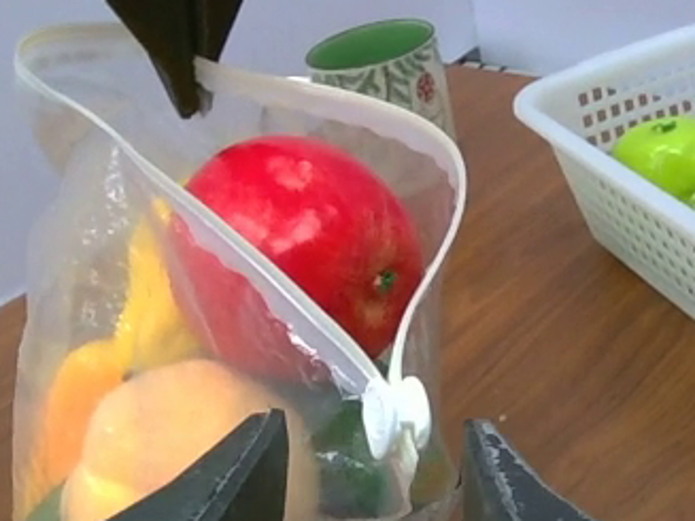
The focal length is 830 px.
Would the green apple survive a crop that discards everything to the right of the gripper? no
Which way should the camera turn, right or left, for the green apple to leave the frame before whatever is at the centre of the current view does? left
